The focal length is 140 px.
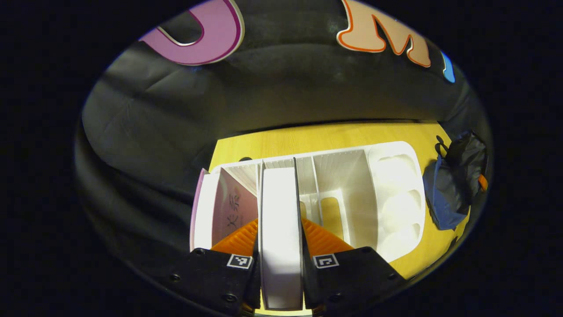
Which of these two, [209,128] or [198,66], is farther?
[209,128]

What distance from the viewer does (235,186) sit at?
0.571ft

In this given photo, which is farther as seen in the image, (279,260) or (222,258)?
(279,260)

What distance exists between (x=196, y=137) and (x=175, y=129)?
0.087 m

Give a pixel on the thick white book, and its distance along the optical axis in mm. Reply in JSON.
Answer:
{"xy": [280, 220], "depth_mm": 114}

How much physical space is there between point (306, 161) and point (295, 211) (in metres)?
0.106

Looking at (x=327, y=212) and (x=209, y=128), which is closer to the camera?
(x=327, y=212)

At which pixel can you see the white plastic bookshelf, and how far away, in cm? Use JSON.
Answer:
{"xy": [395, 185], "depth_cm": 16.8}

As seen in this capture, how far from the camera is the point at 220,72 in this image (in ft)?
0.731

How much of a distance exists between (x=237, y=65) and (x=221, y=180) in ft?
0.826

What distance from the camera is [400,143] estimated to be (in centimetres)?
17.6

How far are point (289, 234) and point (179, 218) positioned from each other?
0.599 metres

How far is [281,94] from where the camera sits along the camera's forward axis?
30.1 centimetres

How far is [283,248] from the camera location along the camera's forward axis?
93 mm

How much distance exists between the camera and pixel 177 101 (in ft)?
0.896

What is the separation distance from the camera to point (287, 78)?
0.253 metres

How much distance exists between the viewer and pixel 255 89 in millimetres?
282

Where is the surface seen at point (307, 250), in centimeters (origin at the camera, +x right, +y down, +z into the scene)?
(1.9, 7.2, 7.9)

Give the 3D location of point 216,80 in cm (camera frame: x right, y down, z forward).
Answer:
(-14.5, -20.4, 24.2)
